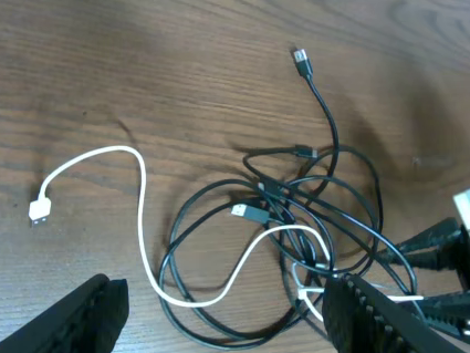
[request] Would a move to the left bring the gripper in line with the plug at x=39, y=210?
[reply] yes
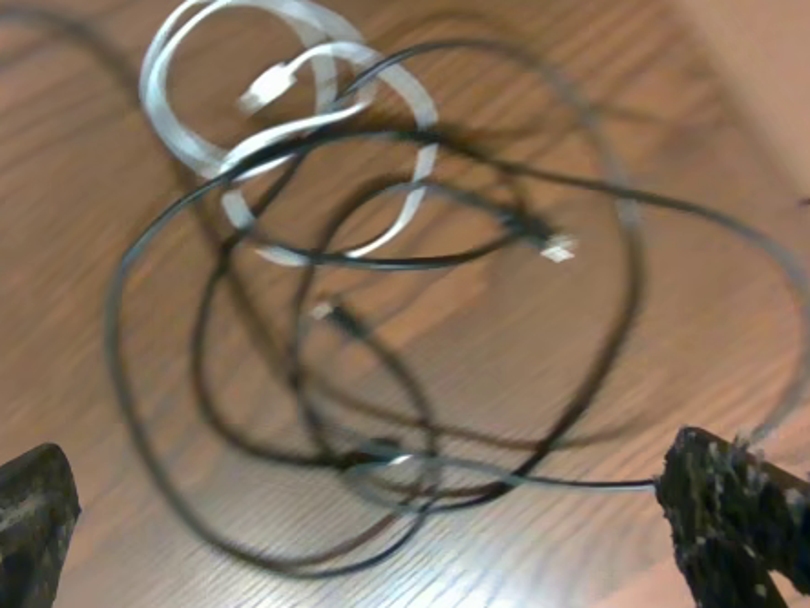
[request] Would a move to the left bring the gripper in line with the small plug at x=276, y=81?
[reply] yes
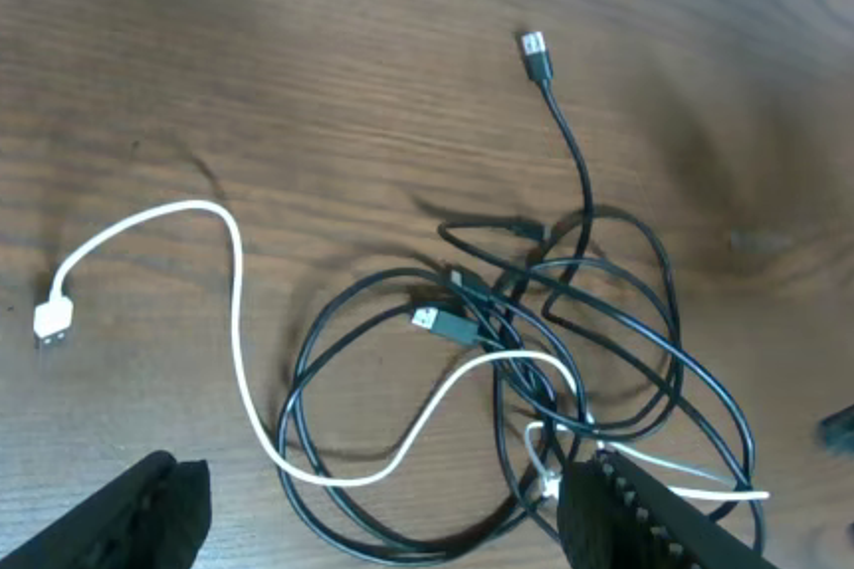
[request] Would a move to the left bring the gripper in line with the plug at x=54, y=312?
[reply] yes
